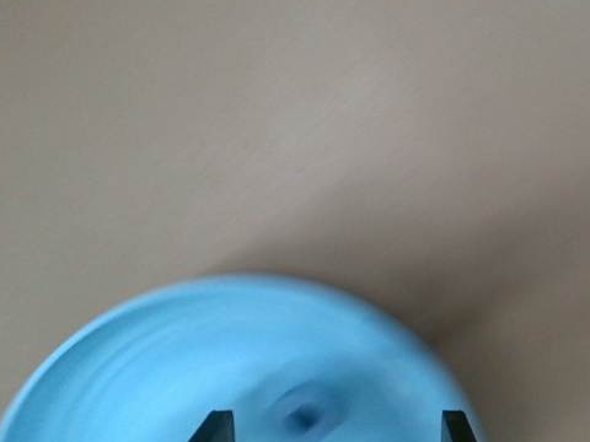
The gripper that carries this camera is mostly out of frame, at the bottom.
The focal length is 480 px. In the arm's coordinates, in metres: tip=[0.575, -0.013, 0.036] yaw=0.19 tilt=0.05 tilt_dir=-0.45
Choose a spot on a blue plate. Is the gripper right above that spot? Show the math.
Blue plate: pixel (253, 404)
Going straight down, the gripper lands at: (339, 387)
Error right in the picture ≈ -0.036 m
Error up in the picture ≈ -0.007 m
Picture right, in the arm's axes = (cos(yaw), sin(yaw)) = (cos(0.19), sin(0.19)) = (0.982, 0.189)
Picture up, in the arm's axes = (-sin(yaw), cos(yaw)) = (-0.189, 0.982)
Move = error right · picture right + error up · picture up = -0.036 · (0.982, 0.189) + (-0.007) · (-0.189, 0.982) = (-0.034, -0.014) m
Target = tip + move = (0.575, -0.013) + (-0.034, -0.014) = (0.541, -0.027) m
Distance to move = √((-0.034)² + (-0.014)²) = 0.037 m
Lined up (within 0.02 m)? 0.037 ≥ 0.02, so no
